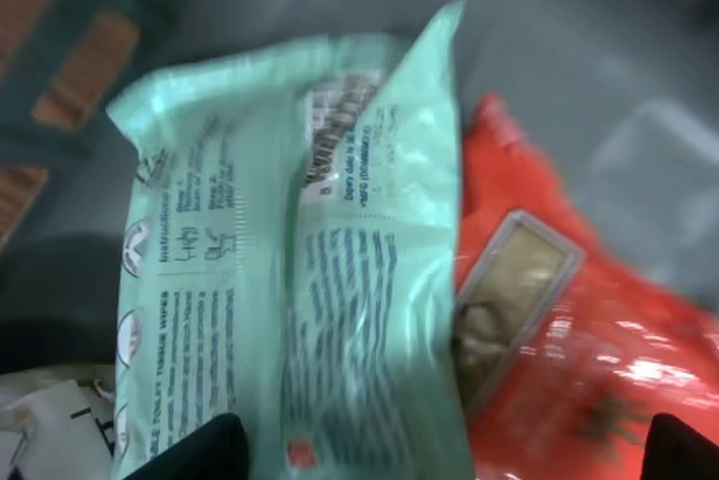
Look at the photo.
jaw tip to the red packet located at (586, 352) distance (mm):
36
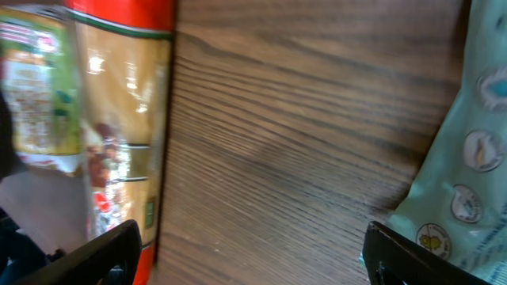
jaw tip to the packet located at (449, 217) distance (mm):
88
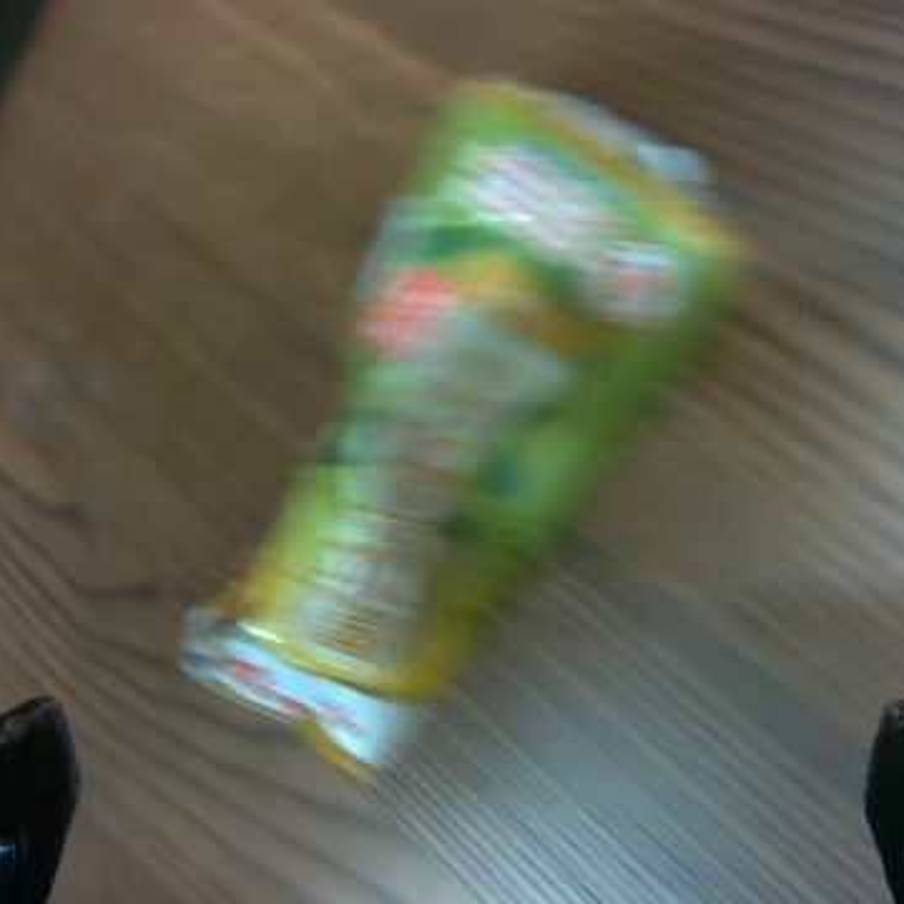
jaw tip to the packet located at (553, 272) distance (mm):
79
